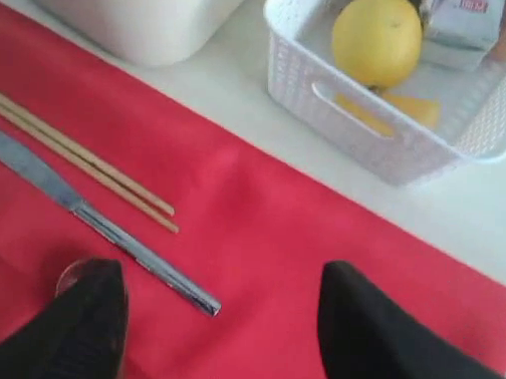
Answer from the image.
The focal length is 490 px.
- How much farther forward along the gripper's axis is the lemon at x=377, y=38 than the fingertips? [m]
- 0.209 m ahead.
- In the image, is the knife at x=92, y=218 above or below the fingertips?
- In the image, the knife at x=92, y=218 is above the fingertips.
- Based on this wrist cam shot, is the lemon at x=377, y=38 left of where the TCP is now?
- nope
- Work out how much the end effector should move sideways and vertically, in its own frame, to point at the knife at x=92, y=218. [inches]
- It's 3.1 in to the left and 2.8 in down in the gripper's frame.
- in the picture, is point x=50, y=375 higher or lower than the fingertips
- In the picture, point x=50, y=375 appears lower than the fingertips.
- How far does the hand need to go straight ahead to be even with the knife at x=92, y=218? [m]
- 0.180 m forward.
